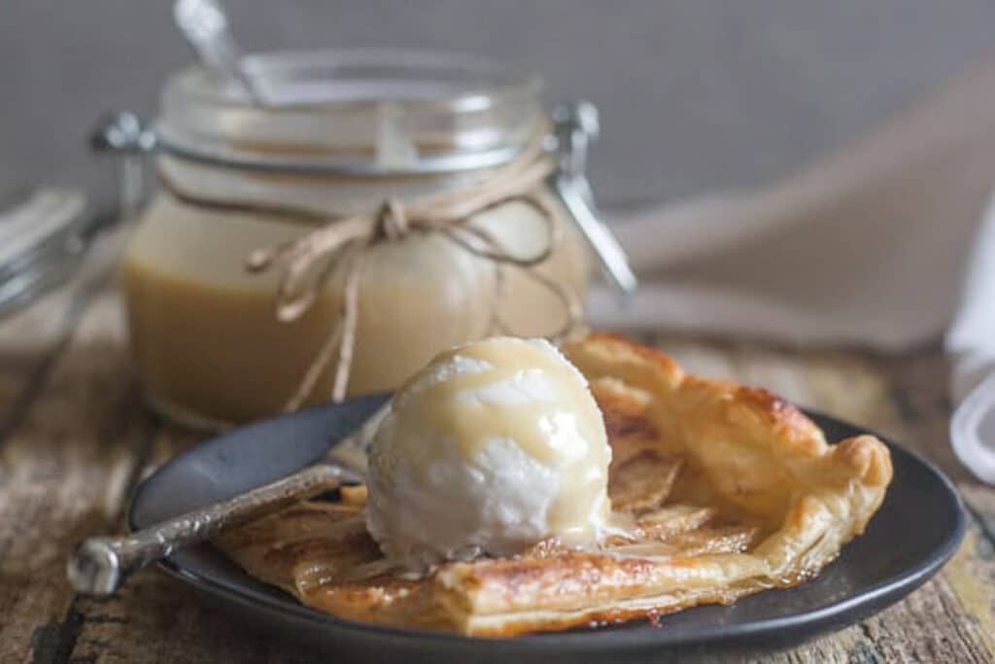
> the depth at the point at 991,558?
59 cm
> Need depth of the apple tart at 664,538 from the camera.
53 cm
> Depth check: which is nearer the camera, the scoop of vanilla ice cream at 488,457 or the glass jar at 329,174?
the scoop of vanilla ice cream
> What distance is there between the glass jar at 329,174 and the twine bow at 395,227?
2 cm
